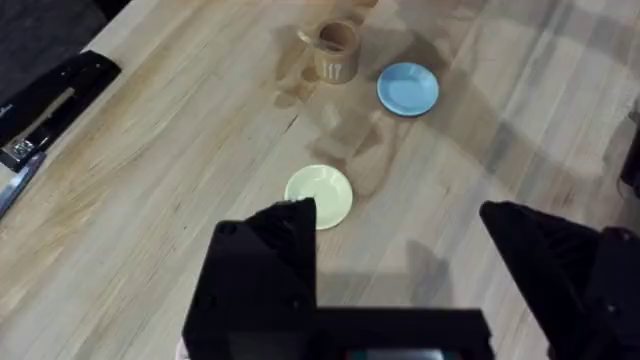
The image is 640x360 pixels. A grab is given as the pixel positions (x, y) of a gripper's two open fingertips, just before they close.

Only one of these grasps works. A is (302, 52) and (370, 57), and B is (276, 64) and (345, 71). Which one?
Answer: A

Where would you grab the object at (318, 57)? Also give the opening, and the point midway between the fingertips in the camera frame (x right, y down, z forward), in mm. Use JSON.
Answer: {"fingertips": [[305, 51], [366, 54]], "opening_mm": 79, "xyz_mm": [25, -169, 471]}

